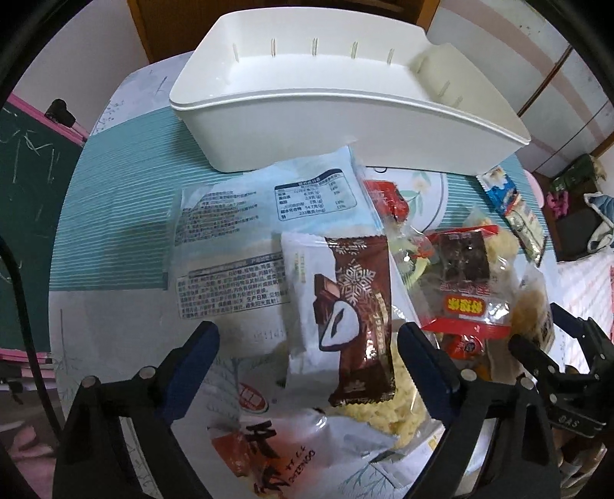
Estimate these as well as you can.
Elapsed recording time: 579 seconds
Prompt: From the camera, how far is the big white plastic bin seen at (345, 111)? Round it. Reply in plain English.
Response: The depth is 13cm.

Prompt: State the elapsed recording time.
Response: 579 seconds

Prompt: What distance is there between the big white plastic bin seen at (345, 111) and the spot at pixel (255, 450)? Round it. Reply in plain English.
Response: I'd say 21cm.

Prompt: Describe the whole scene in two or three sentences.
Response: A table is covered with a loose pile of packaged snacks in assorted wrappers, with an empty white container behind them. Black gripper fingers reach in from the bottom of the view. Other household items, including a dark green board with a pink edge, are visible around the table.

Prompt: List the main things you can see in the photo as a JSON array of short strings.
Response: ["white plastic bin", "brown and white snack packet", "pale blue and white plastic packaging", "red and clear snack packets", "table with a striped teal and white covering", "dark green board with a pink edge", "black gripper fingers"]

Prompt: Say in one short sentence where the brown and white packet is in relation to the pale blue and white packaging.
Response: The brown and white packet is lying on top of the pale blue and white packaging.

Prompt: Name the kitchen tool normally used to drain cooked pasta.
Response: A colander

Prompt: Are the camera and the spot at pixel (178, 306) less than 6cm apart?
Response: No

Prompt: How far does the spot at pixel (187, 430) lie from the point of view of this shot? Round it. Reply in plain English.
Response: 13cm.

